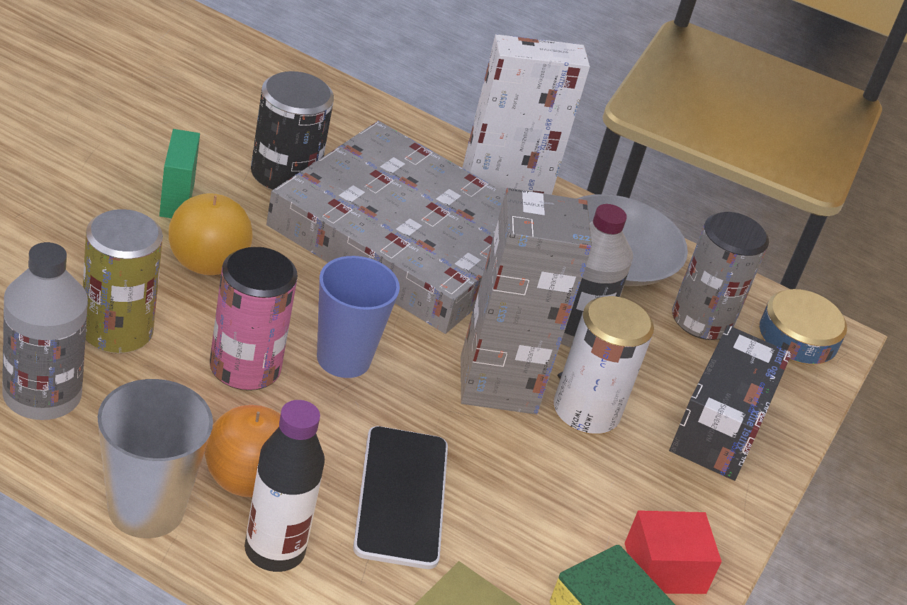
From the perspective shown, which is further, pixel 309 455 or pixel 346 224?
pixel 346 224

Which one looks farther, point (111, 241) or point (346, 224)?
point (346, 224)

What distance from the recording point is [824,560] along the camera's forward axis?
2.694 meters

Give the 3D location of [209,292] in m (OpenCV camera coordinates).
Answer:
(-0.235, -0.009, 1.535)

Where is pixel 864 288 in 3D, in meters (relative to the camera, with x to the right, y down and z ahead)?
(0.852, -0.029, 3.296)

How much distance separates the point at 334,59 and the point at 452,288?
2096mm

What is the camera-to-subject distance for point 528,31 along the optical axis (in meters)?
3.806

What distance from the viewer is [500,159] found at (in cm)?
168.5

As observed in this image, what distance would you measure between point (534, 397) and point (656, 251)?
303 mm

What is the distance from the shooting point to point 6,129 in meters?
1.661

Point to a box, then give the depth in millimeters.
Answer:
(524,300), 1402 millimeters

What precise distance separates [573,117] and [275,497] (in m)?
0.601

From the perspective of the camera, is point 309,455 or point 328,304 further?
point 328,304

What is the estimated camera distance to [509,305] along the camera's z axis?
1.407m

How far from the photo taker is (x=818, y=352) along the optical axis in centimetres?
161.5

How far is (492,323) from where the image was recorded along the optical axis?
1.421 meters

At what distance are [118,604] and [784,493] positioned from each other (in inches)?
47.60

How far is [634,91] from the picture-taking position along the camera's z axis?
282.0 centimetres
